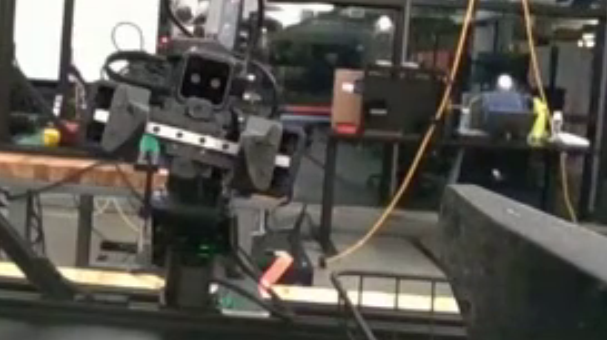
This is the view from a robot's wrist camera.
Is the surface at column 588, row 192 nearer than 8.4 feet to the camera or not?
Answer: no
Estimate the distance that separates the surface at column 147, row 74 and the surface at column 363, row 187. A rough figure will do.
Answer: approximately 13 feet
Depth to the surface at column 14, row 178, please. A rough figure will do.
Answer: approximately 6 feet
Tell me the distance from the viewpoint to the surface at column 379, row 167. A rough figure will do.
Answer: approximately 15 feet
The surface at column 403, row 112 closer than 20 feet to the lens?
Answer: yes
